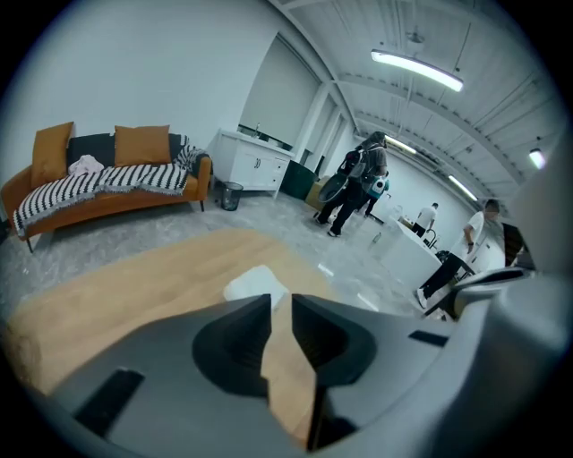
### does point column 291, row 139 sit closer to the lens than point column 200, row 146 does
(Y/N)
N

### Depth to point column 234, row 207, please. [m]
1.43

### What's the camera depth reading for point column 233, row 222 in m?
1.26

